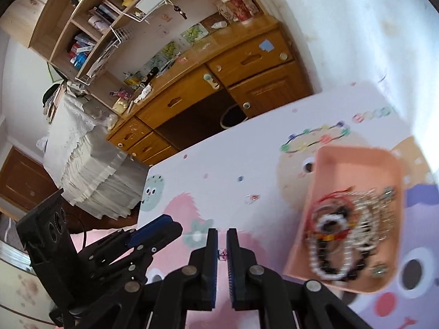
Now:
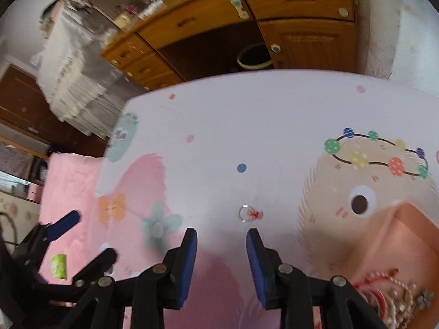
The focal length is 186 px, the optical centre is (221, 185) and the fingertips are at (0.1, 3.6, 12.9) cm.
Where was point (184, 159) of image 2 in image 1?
[205, 188]
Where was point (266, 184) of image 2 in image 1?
[256, 180]
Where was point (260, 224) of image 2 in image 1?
[259, 201]
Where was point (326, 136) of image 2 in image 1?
[280, 144]
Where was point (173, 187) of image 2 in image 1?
[202, 206]
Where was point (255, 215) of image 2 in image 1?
[255, 198]
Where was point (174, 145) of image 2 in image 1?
[195, 183]
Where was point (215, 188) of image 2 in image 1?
[228, 195]
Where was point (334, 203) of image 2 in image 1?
[295, 173]
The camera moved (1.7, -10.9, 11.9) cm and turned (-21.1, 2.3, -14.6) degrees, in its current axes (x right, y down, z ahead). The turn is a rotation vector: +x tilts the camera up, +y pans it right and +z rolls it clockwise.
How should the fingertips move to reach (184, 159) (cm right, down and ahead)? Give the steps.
In image 1: (205, 188)
Lens distortion: small
Corrected for the turn = (205, 188) rotated by (21.1, -2.3, 14.6) degrees = (205, 112)
Disparity in y = 112 - 159 = -47 px
Pixels from centre = 112 - 185 = -73 px
Depth = (focal length * move down - pixels from centre * move ahead) / disparity = (186 * (-10.9) - (-73) * 11.9) / (-47) = (-2027.4 - (-868.7)) / (-47) = -1158.7 / (-47) = 24.7 cm
Right of the camera = (x - centre x) * depth / focal length = (184 - 221) * 24.7 / 186 = -4.9 cm
Down from the camera = (y - centre y) * depth / focal length = (159 - 185) * 24.7 / 186 = -3.5 cm
Offset = (right, down, depth) - fingertips = (-4.9, -3.5, 24.7) - (0.1, 3.6, 12.9) = (-5.0, -7.1, 11.8) cm
Would the fingertips close on that exact spot? no
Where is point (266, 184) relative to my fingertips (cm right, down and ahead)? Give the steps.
In image 1: (256, 180)
Lens distortion: small
Corrected for the turn = (256, 180) rotated by (21.1, -2.3, 14.6) degrees = (260, 118)
Disparity in y = 118 - 184 = -66 px
Pixels from centre = 118 - 185 = -67 px
Depth = (focal length * move down - pixels from centre * move ahead) / disparity = (186 * (-10.9) - (-67) * 11.9) / (-66) = (-2027.4 - (-797.3)) / (-66) = -1230.1 / (-66) = 18.6 cm
Right of the camera = (x - centre x) * depth / focal length = (266 - 221) * 18.6 / 186 = 4.5 cm
Down from the camera = (y - centre y) * depth / focal length = (184 - 185) * 18.6 / 186 = -0.1 cm
Offset = (right, down, depth) - fingertips = (4.5, -0.1, 18.6) - (0.1, 3.6, 12.9) = (4.4, -3.7, 5.7) cm
Would the fingertips close on that exact spot? no
